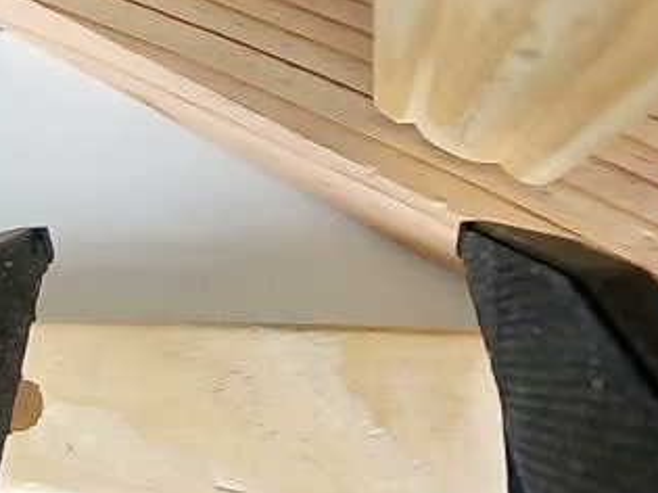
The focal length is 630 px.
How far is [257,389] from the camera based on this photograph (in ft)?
0.409

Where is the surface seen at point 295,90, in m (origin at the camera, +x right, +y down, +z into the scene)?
(-0.008, -0.036, 0.143)

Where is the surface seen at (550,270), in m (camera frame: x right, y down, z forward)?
(0.025, 0.003, 0.078)

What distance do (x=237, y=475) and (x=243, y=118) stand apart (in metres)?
0.077

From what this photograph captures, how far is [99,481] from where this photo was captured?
12.0 centimetres

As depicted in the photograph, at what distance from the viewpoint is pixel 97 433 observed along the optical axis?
12.3 cm

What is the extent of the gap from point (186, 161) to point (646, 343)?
0.396ft

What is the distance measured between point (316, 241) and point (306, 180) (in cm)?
1.5

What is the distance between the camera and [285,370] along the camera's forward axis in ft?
0.411

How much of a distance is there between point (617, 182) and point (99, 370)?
114mm

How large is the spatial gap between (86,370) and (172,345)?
0.061ft

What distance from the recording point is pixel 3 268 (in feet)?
0.266

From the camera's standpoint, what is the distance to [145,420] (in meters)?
0.123

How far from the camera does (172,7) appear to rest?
5.92 inches

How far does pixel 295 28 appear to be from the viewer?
5.83 inches

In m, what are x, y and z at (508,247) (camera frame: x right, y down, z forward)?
(0.023, 0.000, 0.089)

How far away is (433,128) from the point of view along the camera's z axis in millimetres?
138
